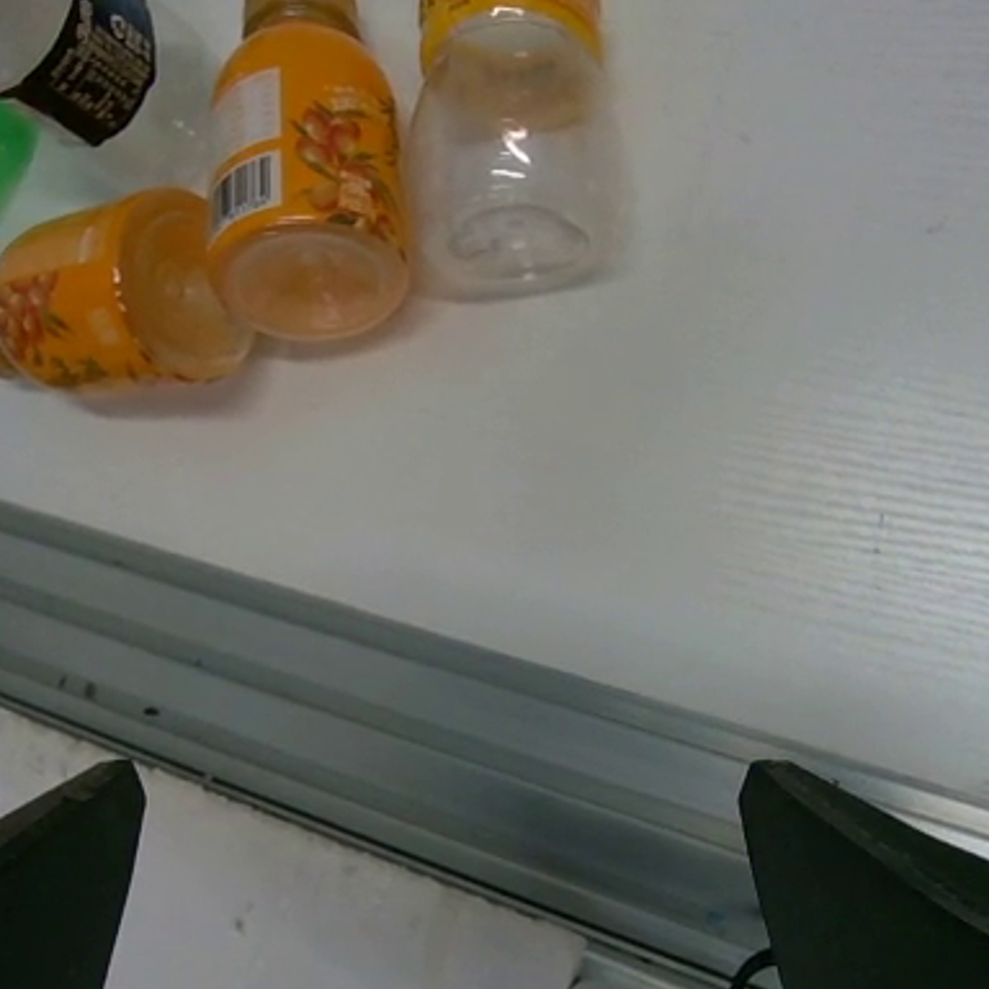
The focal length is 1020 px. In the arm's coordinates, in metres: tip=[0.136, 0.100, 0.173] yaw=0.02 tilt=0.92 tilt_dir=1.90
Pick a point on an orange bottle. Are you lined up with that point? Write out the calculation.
Orange bottle: pixel (310, 261)
Spot straight below the gripper: (666, 705)
Error right in the picture ~ -0.093 m
Error up in the picture ~ 0.136 m
Picture right, in the arm's axes = (cos(yaw), sin(yaw)) = (cos(0.02), sin(0.02)) = (1.000, 0.020)
Picture up, in the arm's axes = (-sin(yaw), cos(yaw)) = (-0.020, 1.000)
Move = error right * picture right + error up * picture up = -0.093 * (1.000, 0.020) + 0.136 * (-0.020, 1.000) = (-0.096, 0.134) m
Goal = tip + move = (0.136, 0.100) + (-0.096, 0.134) = (0.040, 0.234) m
Distance to move = sqrt((-0.096)**2 + 0.134**2) = 0.165 m
Lined up (within 0.02 m)? 0.165 >= 0.02, so no
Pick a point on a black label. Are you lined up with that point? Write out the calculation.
Black label: pixel (91, 81)
Spot straight below the gripper: (666, 705)
Error right in the picture ~ -0.164 m
Error up in the picture ~ 0.200 m
Picture right, in the arm's axes = (cos(yaw), sin(yaw)) = (cos(0.02), sin(0.02)) = (1.000, 0.020)
Picture up, in the arm's axes = (-sin(yaw), cos(yaw)) = (-0.020, 1.000)
Move = error right * picture right + error up * picture up = -0.164 * (1.000, 0.020) + 0.200 * (-0.020, 1.000) = (-0.168, 0.197) m
Goal = tip + move = (0.136, 0.100) + (-0.168, 0.197) = (-0.032, 0.297) m
Distance to move = sqrt((-0.168)**2 + 0.197**2) = 0.259 m
Lined up (within 0.02 m)? 0.259 >= 0.02, so no
